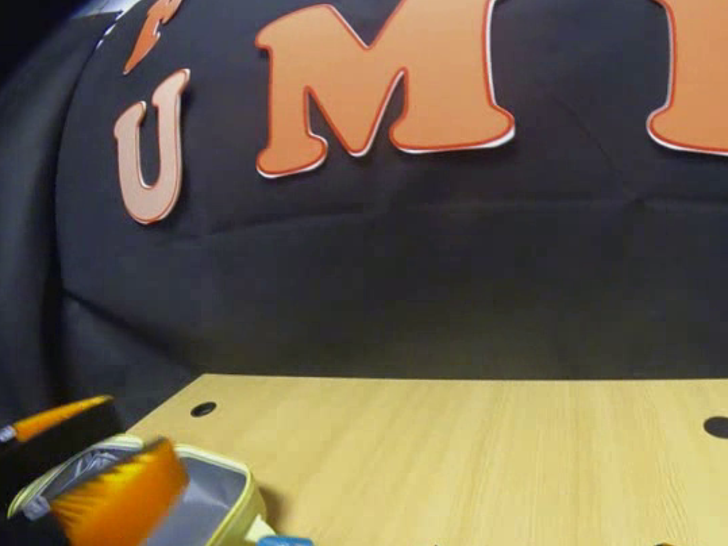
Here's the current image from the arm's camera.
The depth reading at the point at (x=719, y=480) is 269 mm.
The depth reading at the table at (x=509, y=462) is 410 mm.
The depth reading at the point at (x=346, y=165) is 578 mm.
